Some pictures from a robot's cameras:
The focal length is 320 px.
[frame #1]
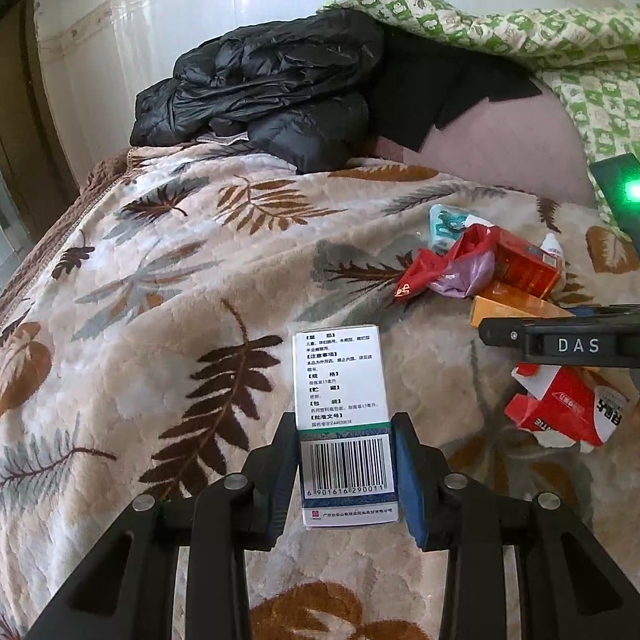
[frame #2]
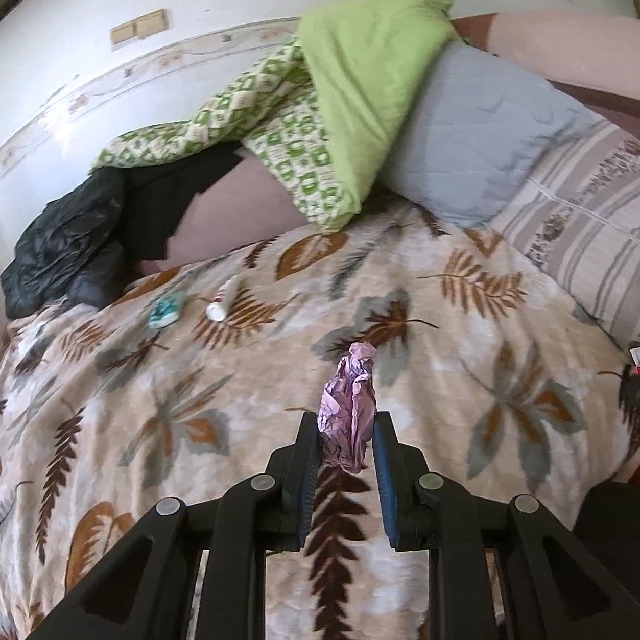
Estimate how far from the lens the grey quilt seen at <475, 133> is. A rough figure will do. From the lens, the grey quilt seen at <475, 133> is about 17 inches away.
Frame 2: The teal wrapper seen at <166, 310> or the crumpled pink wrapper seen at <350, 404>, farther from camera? Ranking the teal wrapper seen at <166, 310> and the crumpled pink wrapper seen at <350, 404> by depth, the farther comes out as the teal wrapper.
